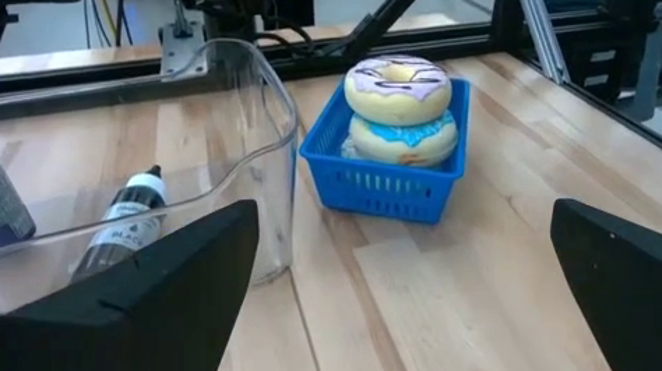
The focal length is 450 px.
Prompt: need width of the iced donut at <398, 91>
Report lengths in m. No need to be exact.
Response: 0.08

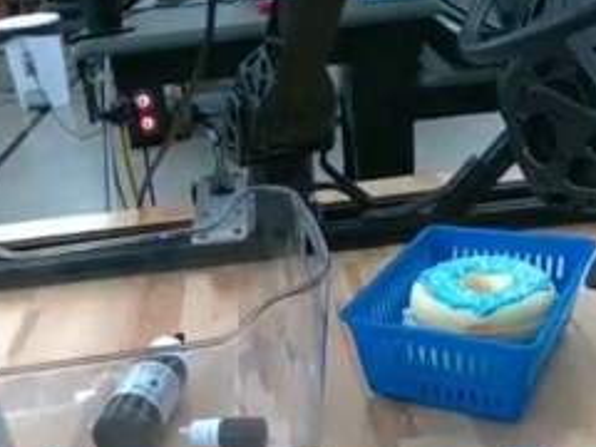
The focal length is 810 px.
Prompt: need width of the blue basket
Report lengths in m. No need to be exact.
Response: 0.12

